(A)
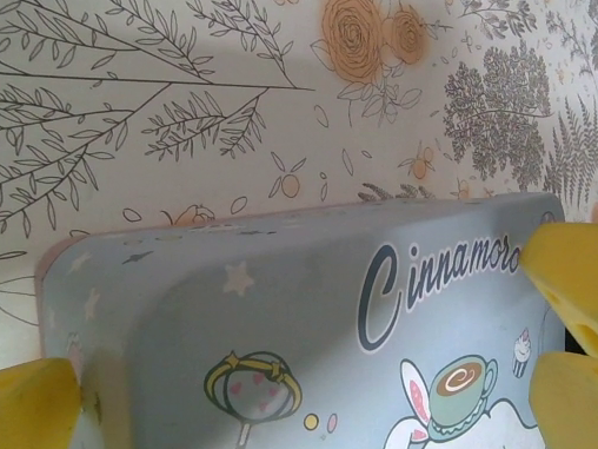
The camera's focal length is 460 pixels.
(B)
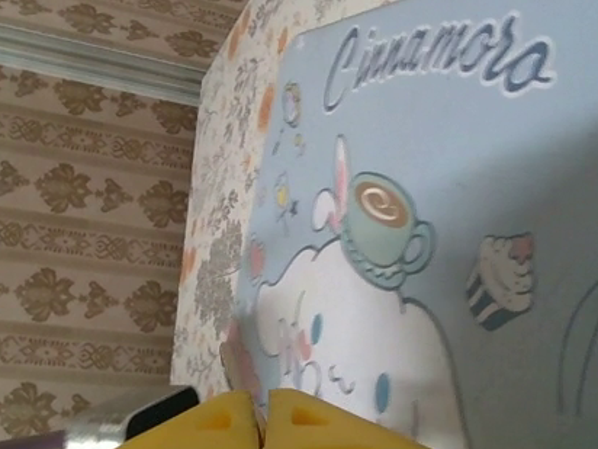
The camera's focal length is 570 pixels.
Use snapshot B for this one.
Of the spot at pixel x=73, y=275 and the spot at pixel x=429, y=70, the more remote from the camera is the spot at pixel x=73, y=275.
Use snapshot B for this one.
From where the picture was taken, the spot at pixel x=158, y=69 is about 78 cm away.
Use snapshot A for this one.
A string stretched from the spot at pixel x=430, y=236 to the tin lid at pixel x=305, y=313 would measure 4 cm.
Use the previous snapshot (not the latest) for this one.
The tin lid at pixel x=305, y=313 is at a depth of 9 cm.
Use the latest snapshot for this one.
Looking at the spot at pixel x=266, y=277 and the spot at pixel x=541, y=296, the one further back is the spot at pixel x=266, y=277.
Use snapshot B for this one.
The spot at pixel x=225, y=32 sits 71 cm from the camera.
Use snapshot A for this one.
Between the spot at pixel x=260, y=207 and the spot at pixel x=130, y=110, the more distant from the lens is the spot at pixel x=260, y=207.
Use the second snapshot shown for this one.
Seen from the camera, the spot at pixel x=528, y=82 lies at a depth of 10 cm.
